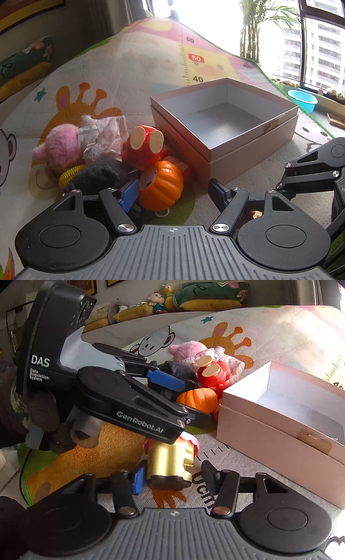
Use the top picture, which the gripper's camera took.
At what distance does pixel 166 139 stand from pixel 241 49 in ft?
6.090

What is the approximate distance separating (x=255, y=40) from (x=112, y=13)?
1.548 meters

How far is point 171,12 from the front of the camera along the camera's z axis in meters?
2.143

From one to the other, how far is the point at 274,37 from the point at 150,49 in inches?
74.59

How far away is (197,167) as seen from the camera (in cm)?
19.4

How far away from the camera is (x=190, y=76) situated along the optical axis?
0.439 metres

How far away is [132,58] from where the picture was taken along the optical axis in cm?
39.0

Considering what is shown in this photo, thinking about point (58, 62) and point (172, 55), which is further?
point (58, 62)

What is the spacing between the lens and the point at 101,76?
35.0cm

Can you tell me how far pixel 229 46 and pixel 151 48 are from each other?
2.206 m

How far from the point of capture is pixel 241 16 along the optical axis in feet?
4.327

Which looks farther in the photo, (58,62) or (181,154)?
(58,62)

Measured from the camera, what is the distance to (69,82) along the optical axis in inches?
12.89

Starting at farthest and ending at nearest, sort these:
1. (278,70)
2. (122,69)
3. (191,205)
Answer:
(278,70), (122,69), (191,205)

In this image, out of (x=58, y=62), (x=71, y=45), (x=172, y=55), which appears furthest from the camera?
(x=71, y=45)

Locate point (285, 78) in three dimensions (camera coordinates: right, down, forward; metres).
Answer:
(1.460, -0.816, 1.582)

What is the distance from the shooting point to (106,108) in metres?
0.346

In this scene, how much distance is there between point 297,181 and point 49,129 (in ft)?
1.501

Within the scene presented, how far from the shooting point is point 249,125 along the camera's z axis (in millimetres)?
296

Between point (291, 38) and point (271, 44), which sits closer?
point (291, 38)

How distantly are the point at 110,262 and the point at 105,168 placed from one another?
0.117m

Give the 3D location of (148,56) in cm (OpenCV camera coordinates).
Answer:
(-6.9, -24.6, 41.3)

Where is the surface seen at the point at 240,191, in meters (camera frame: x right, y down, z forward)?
(0.047, 0.034, 0.101)
